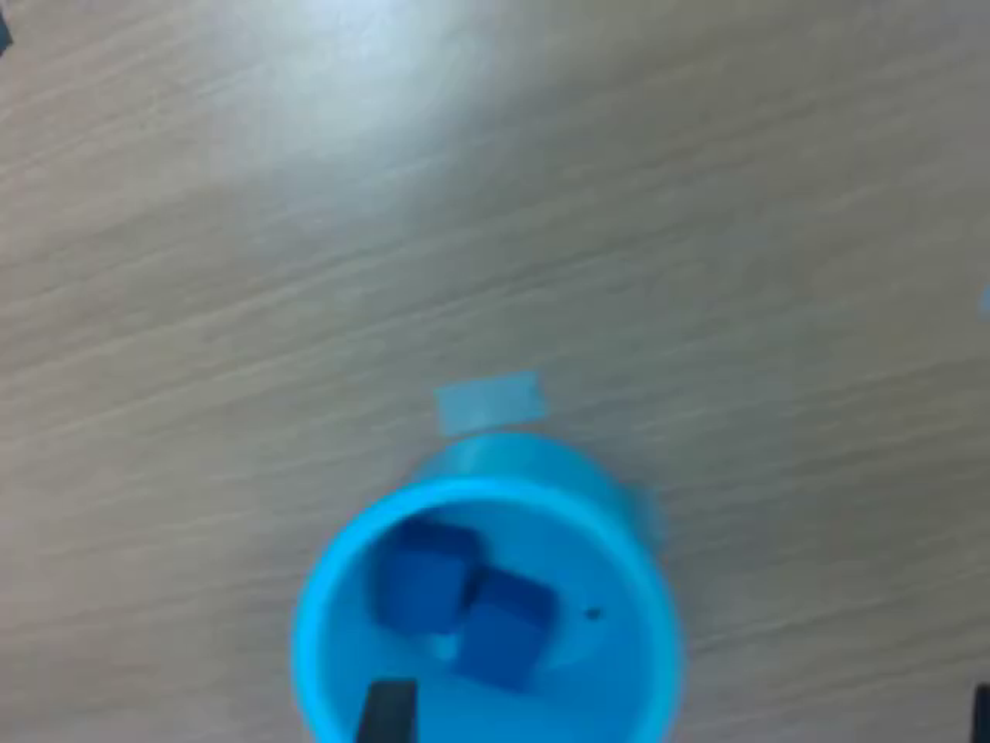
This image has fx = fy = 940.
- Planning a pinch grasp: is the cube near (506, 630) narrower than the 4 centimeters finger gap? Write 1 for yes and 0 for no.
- 1
